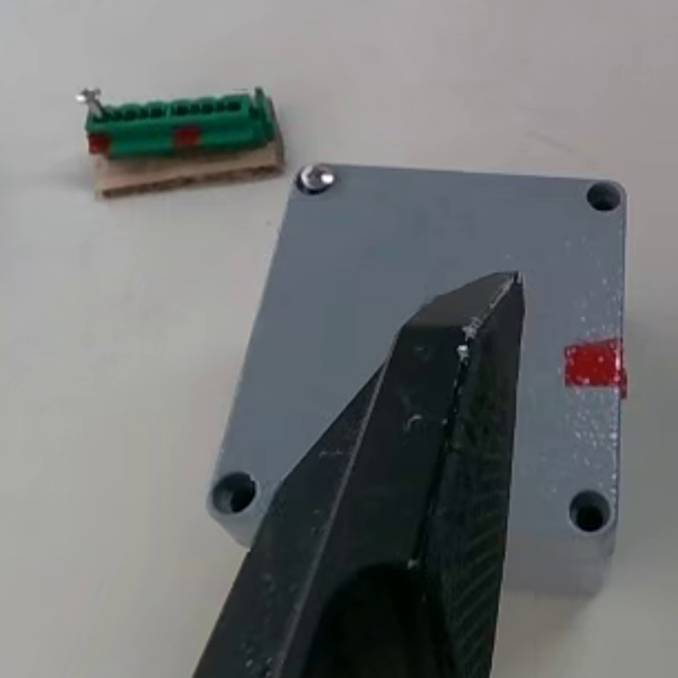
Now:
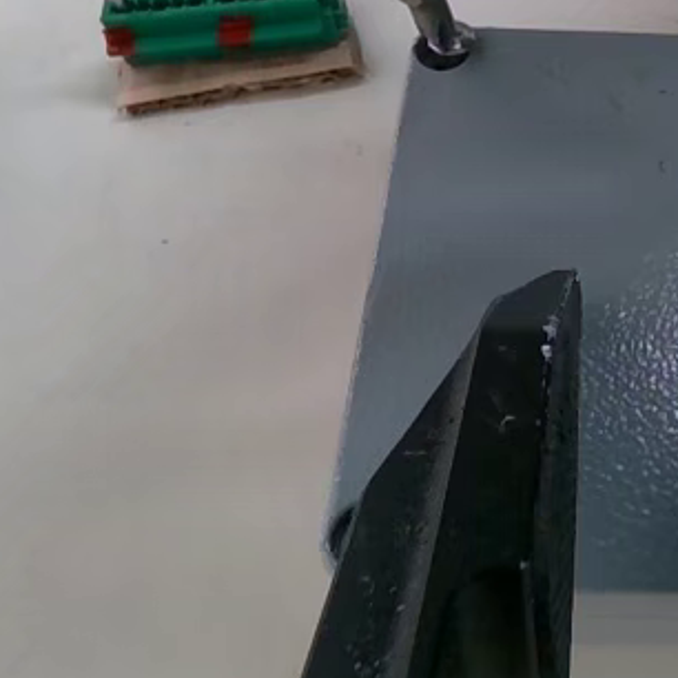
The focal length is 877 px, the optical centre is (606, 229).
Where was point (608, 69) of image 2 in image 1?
[417, 195]
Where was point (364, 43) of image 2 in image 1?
[286, 143]
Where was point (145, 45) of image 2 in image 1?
[118, 146]
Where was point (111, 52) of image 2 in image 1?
[92, 151]
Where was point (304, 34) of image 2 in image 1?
[239, 139]
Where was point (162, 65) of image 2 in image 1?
[131, 159]
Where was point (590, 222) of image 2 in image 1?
[392, 298]
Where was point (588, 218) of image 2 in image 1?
[391, 295]
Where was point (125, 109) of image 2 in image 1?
[101, 193]
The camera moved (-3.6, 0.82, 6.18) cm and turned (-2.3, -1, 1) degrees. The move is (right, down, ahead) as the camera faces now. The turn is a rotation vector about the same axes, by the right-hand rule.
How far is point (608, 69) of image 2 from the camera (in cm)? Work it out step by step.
Same point in image 1: (417, 195)
Lens distortion: small
Without the rotation = (417, 195) rotated by (2.3, 1, -1) degrees = (432, 163)
Parallax in x = 432 − 608 = -176 px
Pixels from centre = 432 − 606 = -174 px
Depth = (focal length × move right − pixels from centre × move ahead) / parallax = (877 × (-3.6) − (-174) × 6.18) / (-176) = (-3157.2 − (-1075.32)) / (-176) = -2081.88 / (-176) = 11.8 cm
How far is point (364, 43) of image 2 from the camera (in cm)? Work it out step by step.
Same point in image 1: (286, 143)
Lens distortion: small
Without the rotation = (286, 143) rotated by (2.3, 1, -1) degrees = (300, 113)
Parallax in y = 113 − 43 = 70 px
Pixels from centre = 113 − 229 = -116 px
Depth = (focal length × move down − pixels from centre × move ahead) / parallax = (877 × 0.82 − (-116) × 6.18) / 70 = (719.14 − (-716.88)) / 70 = 1436.02 / 70 = 20.5 cm
